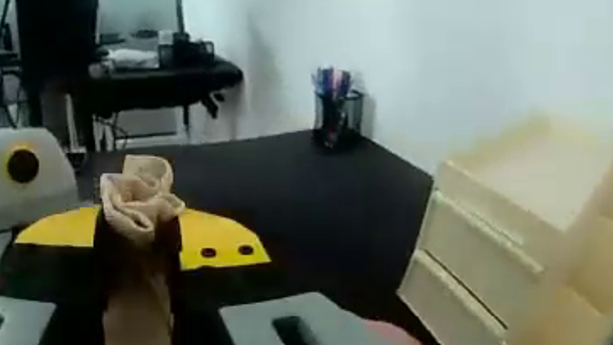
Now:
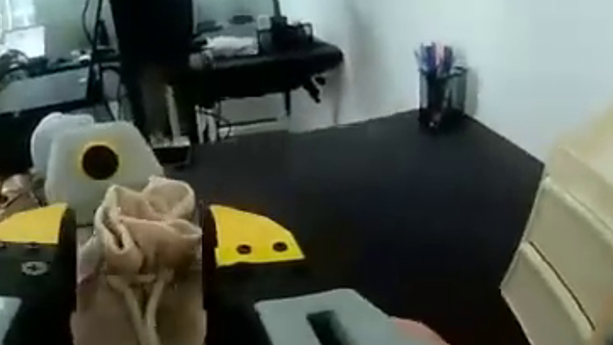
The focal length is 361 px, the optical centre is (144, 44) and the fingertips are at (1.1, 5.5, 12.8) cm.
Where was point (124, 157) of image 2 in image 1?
[43, 162]
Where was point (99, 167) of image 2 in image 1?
[22, 171]
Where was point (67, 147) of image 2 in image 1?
out of view
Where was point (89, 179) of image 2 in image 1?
[13, 182]
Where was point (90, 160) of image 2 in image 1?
[15, 164]
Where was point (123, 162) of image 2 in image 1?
[42, 167]
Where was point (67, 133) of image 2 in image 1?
out of view
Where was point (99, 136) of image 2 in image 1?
[21, 141]
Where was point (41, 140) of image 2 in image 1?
out of view
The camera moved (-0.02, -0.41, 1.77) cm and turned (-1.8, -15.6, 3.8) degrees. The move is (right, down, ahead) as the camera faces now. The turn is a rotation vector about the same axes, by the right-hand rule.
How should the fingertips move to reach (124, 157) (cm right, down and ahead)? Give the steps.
Same point in image 1: (43, 162)
Lens distortion: too large to triangulate
Depth ≈ 20.7 cm
Right of the camera ≈ -1.2 cm
Down from the camera ≈ 6.7 cm
From the fingertips = (right, down, depth) - fingertips = (-1.2, 6.7, 20.7) - (1.1, 5.5, 12.8) = (-2.3, 1.2, 7.9) cm
If I closed now, would that point be between the fingertips? no
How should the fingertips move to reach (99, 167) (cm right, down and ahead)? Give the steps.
Same point in image 1: (22, 171)
Lens distortion: too large to triangulate
Depth ≈ 20.4 cm
Right of the camera ≈ -2.7 cm
Down from the camera ≈ 7.3 cm
From the fingertips = (right, down, depth) - fingertips = (-2.7, 7.3, 20.4) - (1.1, 5.5, 12.8) = (-3.8, 1.8, 7.6) cm
If I closed now, would that point be between the fingertips? no
